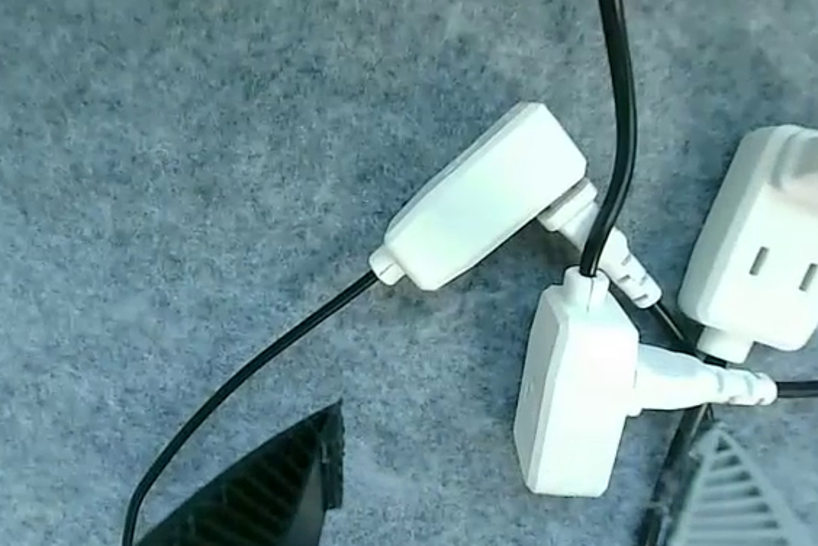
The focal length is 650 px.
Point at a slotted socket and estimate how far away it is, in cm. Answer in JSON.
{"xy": [767, 240], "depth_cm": 15.7}
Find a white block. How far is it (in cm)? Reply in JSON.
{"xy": [576, 386], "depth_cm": 15.8}
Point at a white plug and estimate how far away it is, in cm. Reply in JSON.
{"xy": [486, 198], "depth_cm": 15.6}
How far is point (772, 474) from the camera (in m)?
0.194
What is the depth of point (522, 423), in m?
0.183
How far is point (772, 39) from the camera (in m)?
0.170
